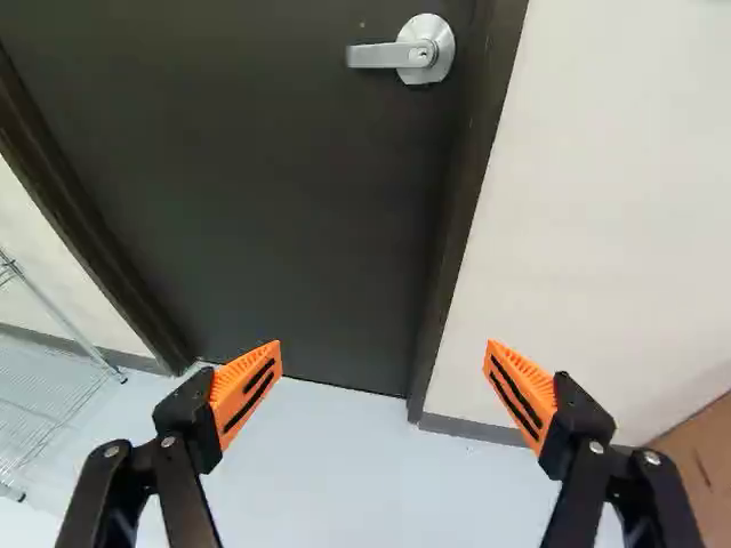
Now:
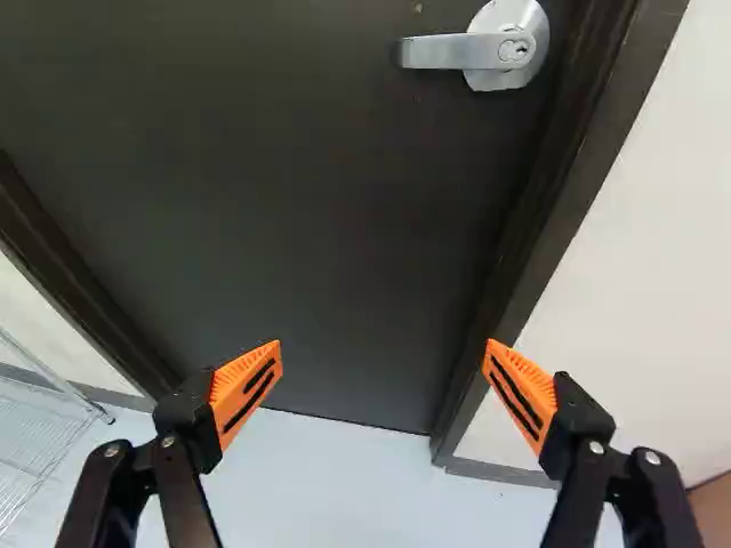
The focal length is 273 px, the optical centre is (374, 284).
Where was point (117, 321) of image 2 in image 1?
[134, 284]
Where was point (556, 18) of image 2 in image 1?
[459, 31]
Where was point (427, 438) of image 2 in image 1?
[404, 401]
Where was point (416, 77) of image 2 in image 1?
[360, 74]
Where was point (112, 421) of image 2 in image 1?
[124, 381]
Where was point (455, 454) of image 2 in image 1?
[424, 410]
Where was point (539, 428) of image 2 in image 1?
on the gripper
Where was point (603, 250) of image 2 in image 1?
[504, 205]
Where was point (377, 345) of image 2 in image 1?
[353, 305]
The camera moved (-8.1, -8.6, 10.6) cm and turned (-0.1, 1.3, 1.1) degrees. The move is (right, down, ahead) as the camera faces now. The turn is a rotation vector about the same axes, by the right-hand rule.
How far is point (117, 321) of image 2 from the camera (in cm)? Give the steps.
Match in image 1: (134, 284)
Lens distortion: small
Corrected for the turn = (134, 284) rotated by (0.1, -1.3, -1.1) degrees = (123, 288)
Parallax in y = 288 - 321 = -33 px
Pixels from centre = 288 - 284 = 4 px
Depth = (focal length · move down - pixels from centre · move ahead) / parallax = (273 · (-8.6) - 4 · 10.6) / (-33) = (-2347.8 - 42.4) / (-33) = -2390.2 / (-33) = 72.4 cm
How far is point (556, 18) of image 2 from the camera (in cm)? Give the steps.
Match in image 1: (459, 31)
Lens distortion: too large to triangulate
Depth ≈ 25.6 cm
